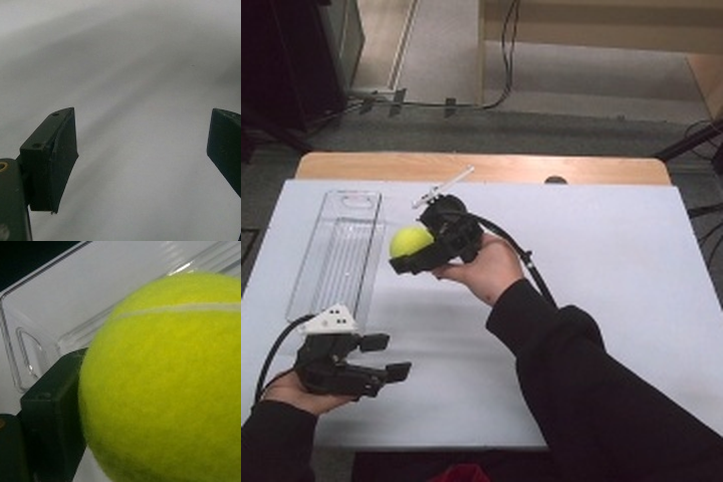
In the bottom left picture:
Prompt: Is the spot at pixel [76, 449] nearer the camera than the spot at pixel [68, 322], or is it the reverse?
Response: I'd say the spot at pixel [76, 449].

Prompt: In three-dimensional space, how far apart are the tennis ball at [200, 394] and the spot at pixel [65, 381]?
Response: ~4.2 centimeters

Prompt: Is the tennis ball at [200, 394] nearer than 8 centimeters to the camera or not? (yes/no)
Response: Yes.

